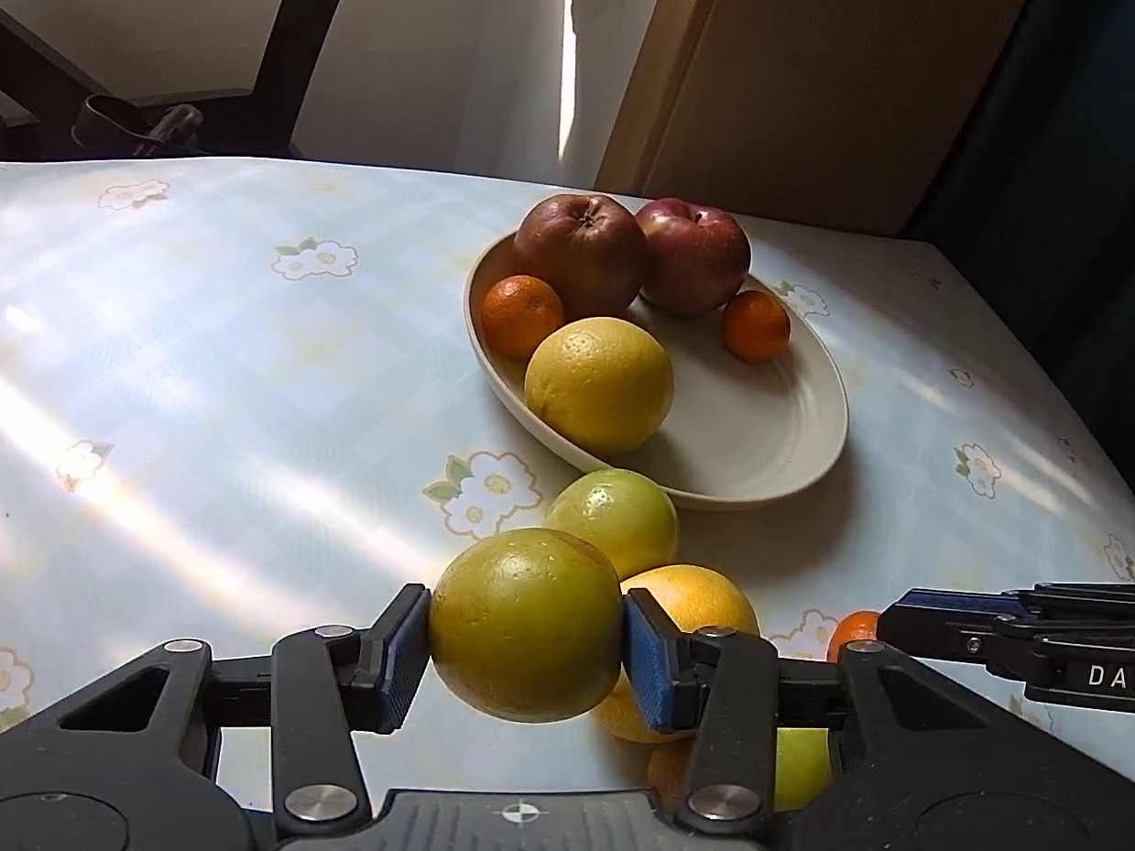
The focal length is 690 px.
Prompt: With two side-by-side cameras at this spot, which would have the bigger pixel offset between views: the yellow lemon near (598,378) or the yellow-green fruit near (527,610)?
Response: The yellow-green fruit

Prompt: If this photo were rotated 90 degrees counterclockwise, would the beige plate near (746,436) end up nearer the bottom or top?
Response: Top

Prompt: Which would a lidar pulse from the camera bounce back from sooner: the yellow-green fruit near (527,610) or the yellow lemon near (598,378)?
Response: The yellow-green fruit

